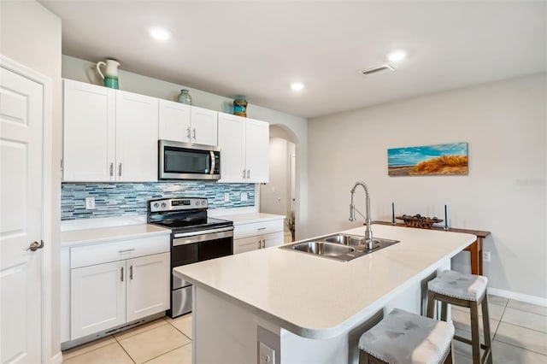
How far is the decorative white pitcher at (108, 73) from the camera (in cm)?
266.0
